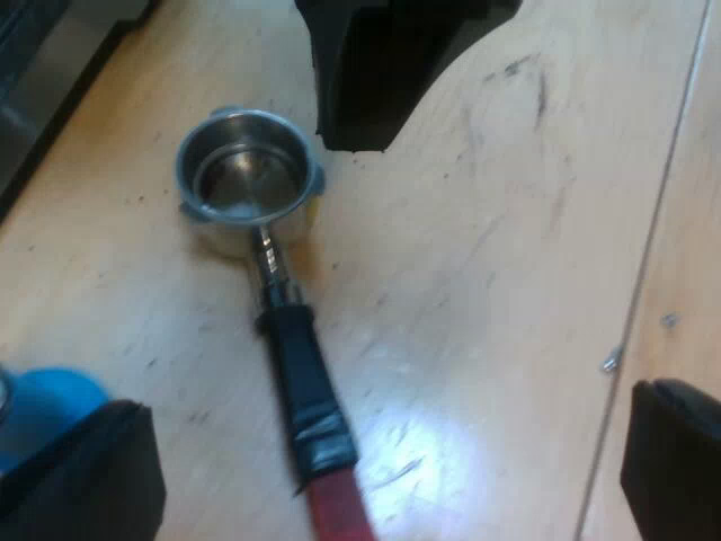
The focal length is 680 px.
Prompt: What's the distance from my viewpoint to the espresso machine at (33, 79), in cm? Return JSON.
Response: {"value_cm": 29.3}

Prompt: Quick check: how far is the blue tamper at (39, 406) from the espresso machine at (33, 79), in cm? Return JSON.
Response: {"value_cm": 14.4}

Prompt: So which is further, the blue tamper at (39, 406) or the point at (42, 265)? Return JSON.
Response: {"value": "point at (42, 265)"}

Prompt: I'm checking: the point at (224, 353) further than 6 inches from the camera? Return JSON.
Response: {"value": true}

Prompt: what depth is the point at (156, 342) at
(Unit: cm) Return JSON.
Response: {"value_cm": 29.8}

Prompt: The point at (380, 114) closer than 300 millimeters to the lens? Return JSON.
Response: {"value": true}

